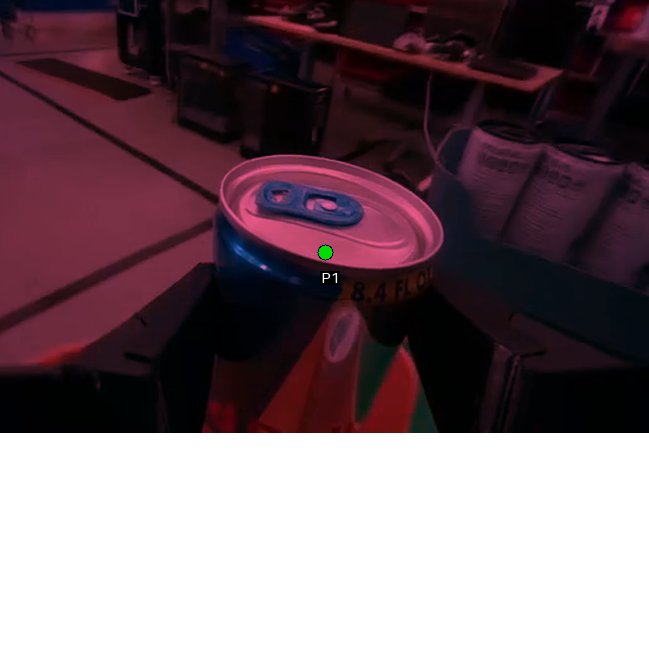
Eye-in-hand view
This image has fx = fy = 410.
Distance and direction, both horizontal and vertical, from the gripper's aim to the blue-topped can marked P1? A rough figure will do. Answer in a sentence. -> Lining the jaws up with the blue-topped can marked P1 requires a translation of 0 cm to the right and 2 cm up.
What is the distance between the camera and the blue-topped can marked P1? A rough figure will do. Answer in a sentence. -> From where the picture was taken, the blue-topped can marked P1 is about 8 cm away.
